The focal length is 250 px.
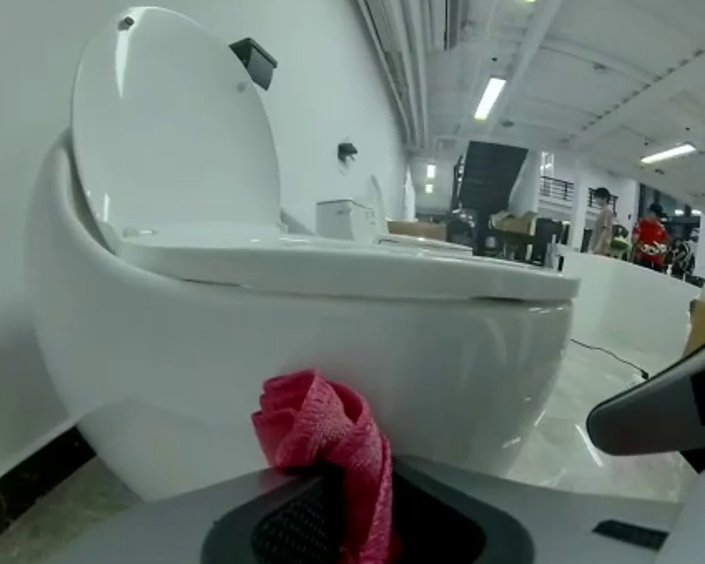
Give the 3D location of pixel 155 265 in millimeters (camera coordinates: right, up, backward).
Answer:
(-103, 13, -114)

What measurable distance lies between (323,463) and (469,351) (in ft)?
0.27

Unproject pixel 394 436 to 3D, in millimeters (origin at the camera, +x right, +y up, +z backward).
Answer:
(20, -72, -101)

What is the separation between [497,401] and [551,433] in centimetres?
63.3

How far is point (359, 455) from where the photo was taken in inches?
2.83

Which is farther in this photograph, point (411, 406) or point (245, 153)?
point (245, 153)

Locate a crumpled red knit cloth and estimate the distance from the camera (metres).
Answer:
[335, 440], 0.074 metres

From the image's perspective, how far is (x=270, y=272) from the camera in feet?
0.34

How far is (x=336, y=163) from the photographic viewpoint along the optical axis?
1.62 m

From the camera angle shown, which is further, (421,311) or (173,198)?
(173,198)

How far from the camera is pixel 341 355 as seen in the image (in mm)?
103

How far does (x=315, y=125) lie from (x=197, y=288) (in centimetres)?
149.8

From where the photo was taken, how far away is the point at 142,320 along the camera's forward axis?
0.11 meters

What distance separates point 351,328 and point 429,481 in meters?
0.07

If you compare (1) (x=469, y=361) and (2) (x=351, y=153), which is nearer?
(1) (x=469, y=361)

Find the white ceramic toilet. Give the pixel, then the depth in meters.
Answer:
[384,348], 0.104 meters

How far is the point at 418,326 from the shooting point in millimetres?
106

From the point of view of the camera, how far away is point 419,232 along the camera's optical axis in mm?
2244

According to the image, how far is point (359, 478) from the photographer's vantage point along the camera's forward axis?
69mm
